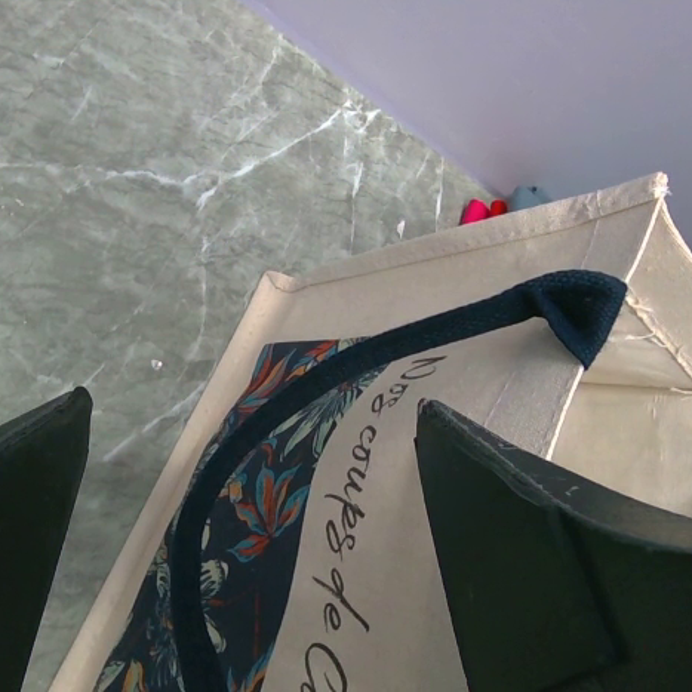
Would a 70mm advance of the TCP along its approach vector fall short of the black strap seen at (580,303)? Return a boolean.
false

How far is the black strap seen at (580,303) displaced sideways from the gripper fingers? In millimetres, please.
right by 101mm

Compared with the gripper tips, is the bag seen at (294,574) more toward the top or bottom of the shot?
bottom

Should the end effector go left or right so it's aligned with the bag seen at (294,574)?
right

